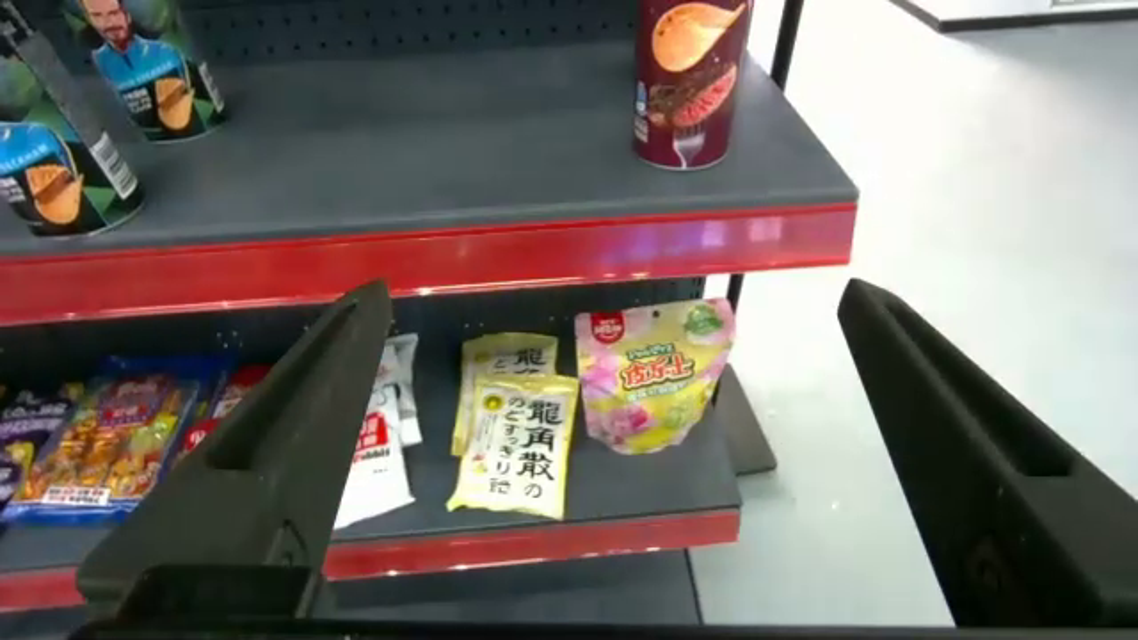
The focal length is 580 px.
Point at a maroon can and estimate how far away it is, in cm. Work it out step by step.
Position in the image: (690, 80)
Edge pixels: (637, 82), (734, 86)
Apparent size = sqrt((734 - 637)**2 + (86 - 82)**2) = 97 px
Actual size ~ 6.0 cm
Distance = focal length * actual size / apparent size = 580 * 6.0 / 97 = 35.9 cm
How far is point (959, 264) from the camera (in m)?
1.843
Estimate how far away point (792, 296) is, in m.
1.750
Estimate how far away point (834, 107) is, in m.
2.442
